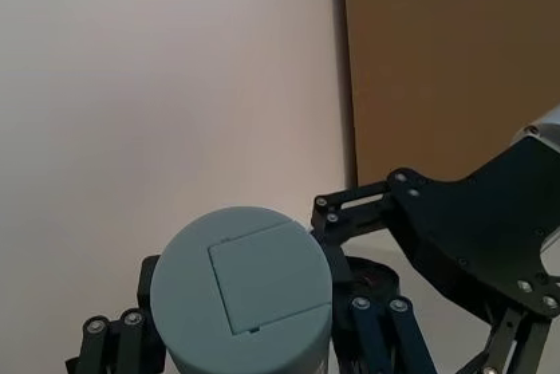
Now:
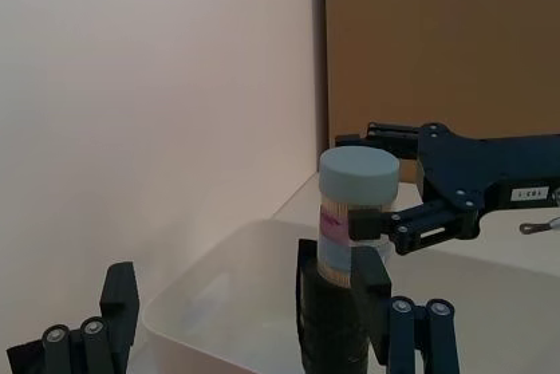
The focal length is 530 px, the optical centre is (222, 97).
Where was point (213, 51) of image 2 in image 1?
[241, 76]
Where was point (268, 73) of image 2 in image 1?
[294, 94]
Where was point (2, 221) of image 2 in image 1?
[52, 243]
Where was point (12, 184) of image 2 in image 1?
[61, 208]
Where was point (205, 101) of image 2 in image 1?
[235, 124]
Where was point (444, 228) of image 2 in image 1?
moved
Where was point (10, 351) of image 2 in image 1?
[65, 363]
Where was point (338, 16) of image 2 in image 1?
[359, 36]
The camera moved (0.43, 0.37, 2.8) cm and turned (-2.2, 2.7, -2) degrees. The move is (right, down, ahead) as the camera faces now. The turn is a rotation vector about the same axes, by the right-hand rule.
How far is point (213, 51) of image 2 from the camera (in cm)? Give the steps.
In image 1: (241, 76)
Lens distortion: small
With the camera's turn undone = (241, 76) rotated by (2.2, -2.7, 2) degrees = (217, 56)
Parallax in y = 56 − 51 = 5 px, too small to triangulate
Depth ≈ 61.9 cm
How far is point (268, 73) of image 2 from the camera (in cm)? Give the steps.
In image 1: (294, 94)
Lens distortion: small
With the camera's turn undone = (294, 94) rotated by (2.2, -2.7, 2) degrees = (269, 76)
Parallax in y = 76 − 73 = 3 px, too small to triangulate
Depth ≈ 74.7 cm
